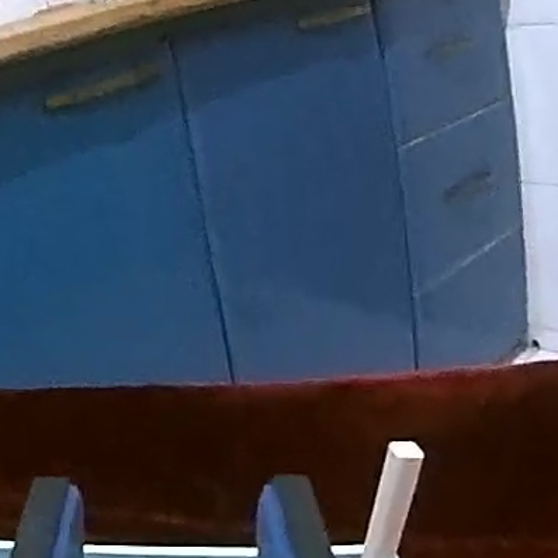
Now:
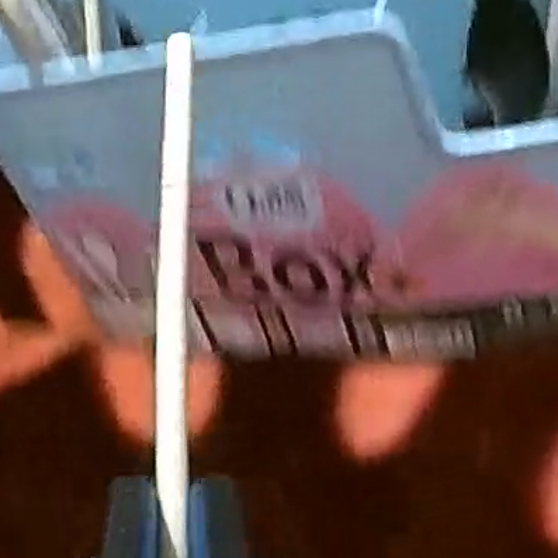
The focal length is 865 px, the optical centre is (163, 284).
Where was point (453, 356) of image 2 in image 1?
out of view
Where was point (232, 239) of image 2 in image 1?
out of view
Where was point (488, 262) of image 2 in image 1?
out of view
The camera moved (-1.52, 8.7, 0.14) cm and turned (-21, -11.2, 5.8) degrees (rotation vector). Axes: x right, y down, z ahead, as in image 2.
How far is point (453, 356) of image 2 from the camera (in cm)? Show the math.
Match in image 1: out of view, so can't triangulate
Estimated depth ≈ 24.1 cm
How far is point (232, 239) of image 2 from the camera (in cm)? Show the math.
Match in image 1: out of view, so can't triangulate
Estimated depth ≈ 24.2 cm
